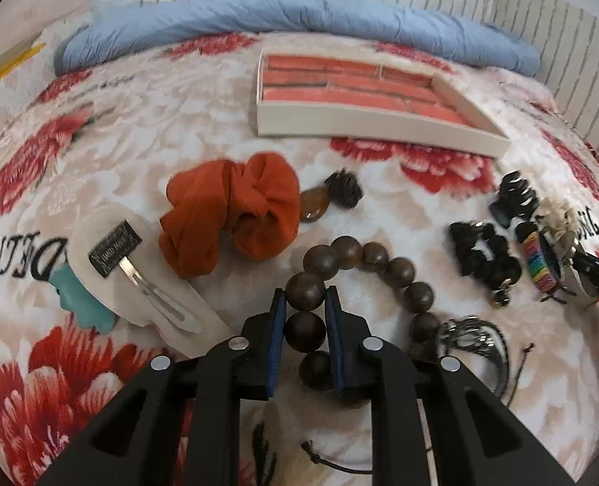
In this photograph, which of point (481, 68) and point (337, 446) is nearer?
point (337, 446)

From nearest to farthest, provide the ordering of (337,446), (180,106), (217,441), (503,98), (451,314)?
(217,441)
(337,446)
(451,314)
(180,106)
(503,98)

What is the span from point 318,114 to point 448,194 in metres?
0.140

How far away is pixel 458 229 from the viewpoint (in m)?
0.164

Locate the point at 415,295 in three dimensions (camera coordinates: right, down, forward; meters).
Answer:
(0.067, 0.031, 0.136)

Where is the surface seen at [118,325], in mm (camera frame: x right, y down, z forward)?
(-106, 50, 117)

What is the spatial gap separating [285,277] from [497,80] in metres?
1.094

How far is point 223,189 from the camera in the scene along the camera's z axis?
0.117 meters

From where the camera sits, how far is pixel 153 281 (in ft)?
0.399

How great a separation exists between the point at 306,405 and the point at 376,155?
215 millimetres

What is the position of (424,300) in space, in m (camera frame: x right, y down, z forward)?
(0.072, 0.034, 0.133)

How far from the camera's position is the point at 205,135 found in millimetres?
225

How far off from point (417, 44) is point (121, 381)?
40.87 inches

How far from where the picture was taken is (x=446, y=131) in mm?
228

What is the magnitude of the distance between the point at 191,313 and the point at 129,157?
0.186 metres

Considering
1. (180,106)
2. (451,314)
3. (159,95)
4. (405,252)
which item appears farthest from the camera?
(159,95)

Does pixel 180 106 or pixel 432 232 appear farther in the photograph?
pixel 180 106

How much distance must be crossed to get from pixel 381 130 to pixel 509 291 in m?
0.190

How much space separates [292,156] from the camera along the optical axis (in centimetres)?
21.5

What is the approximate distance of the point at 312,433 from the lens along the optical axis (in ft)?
0.319

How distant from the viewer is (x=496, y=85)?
1.881 ft

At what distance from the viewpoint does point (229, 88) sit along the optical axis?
11.58 inches

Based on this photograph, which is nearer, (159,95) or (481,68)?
(159,95)
